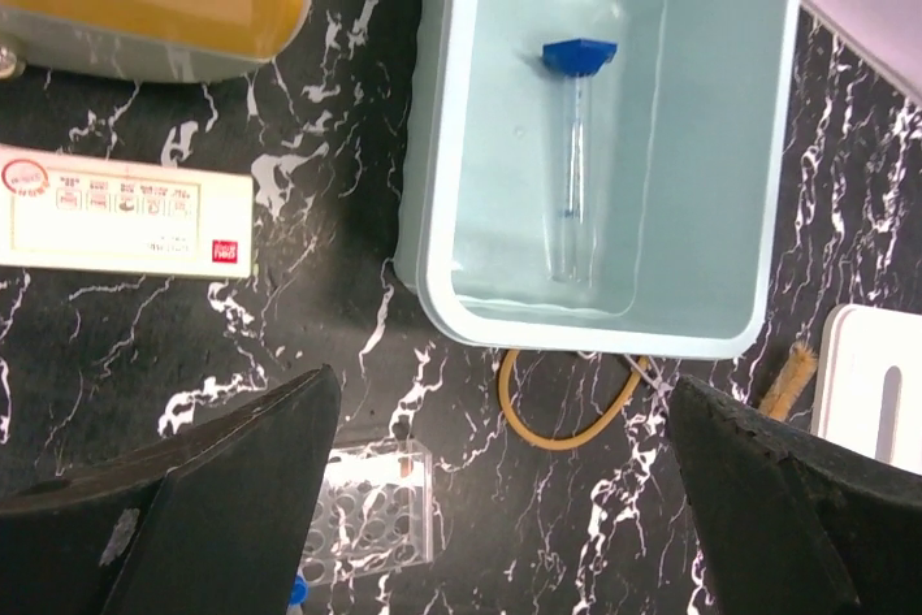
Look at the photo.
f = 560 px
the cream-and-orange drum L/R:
Left
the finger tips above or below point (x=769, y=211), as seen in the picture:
Below
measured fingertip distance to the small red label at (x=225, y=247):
222 millimetres
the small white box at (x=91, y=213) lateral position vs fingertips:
Left 204 millimetres
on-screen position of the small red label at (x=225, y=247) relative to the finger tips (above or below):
Above
